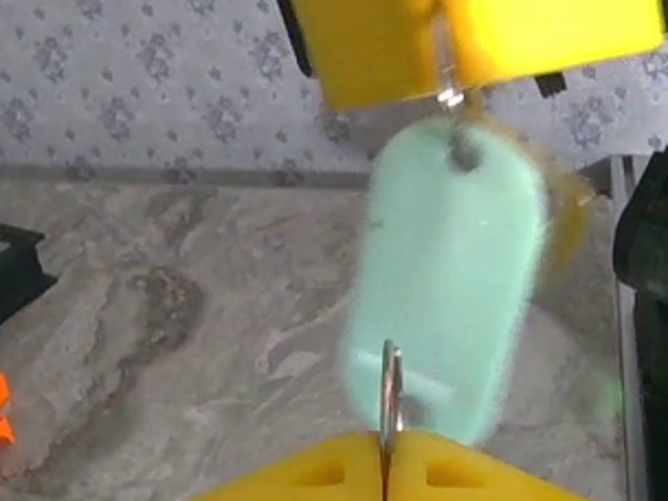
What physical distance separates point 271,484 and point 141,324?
55.5 centimetres

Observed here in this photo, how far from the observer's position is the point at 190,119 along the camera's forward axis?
85.4 cm

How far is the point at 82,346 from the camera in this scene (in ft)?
1.984

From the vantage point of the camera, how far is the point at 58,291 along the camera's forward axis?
2.184 ft

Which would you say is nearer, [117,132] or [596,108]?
[596,108]

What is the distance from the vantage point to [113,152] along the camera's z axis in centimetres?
90.0

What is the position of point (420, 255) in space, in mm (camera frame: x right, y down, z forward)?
(10, 0, 104)

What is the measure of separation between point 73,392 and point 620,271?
34.5 cm

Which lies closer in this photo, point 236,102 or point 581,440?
point 581,440

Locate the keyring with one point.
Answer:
(387, 392)

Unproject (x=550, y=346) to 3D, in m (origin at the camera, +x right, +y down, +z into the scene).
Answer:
(0.137, 0.060, 0.549)

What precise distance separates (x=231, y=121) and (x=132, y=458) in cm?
41.5

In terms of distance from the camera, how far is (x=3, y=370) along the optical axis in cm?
59.0

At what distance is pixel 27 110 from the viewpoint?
35.37 inches

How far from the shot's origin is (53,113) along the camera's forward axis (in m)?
0.891

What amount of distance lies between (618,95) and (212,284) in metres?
0.379

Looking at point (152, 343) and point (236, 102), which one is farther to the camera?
point (236, 102)

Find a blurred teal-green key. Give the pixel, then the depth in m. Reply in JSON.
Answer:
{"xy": [447, 284], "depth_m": 0.105}

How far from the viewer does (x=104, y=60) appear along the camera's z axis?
843mm
